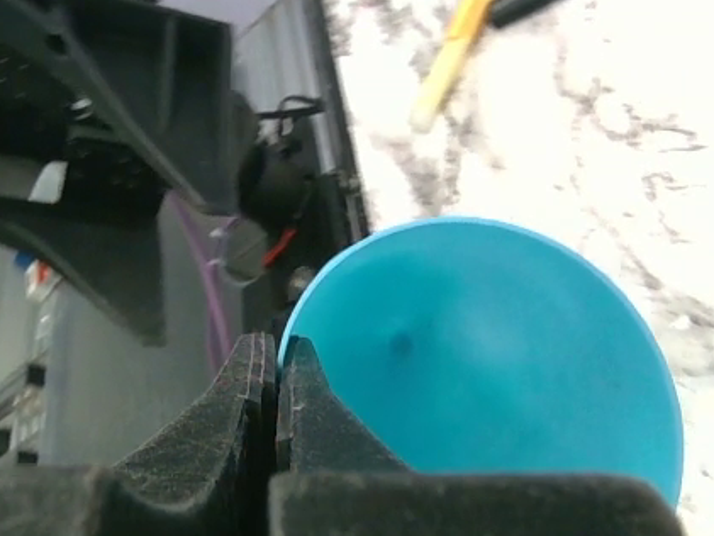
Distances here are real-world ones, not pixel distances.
The point at (560, 426) to the point at (124, 387), how far? 61.8 cm
Please tell me the depth of the point at (24, 295) as seen from the camera. 255.3 cm
Need the closer of the point at (616, 273) and the point at (124, 387) to the camera. the point at (616, 273)
Depth-wise, the point at (614, 241) or the point at (560, 426): which comes first? the point at (560, 426)
I need to know which of the point at (423, 168) and the point at (36, 211) is farther from the camera. the point at (423, 168)
